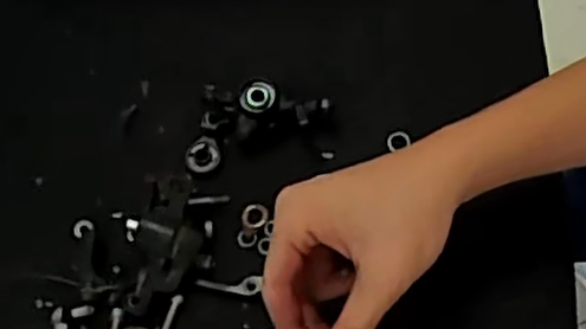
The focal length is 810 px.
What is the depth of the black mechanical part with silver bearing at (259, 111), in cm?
51.6
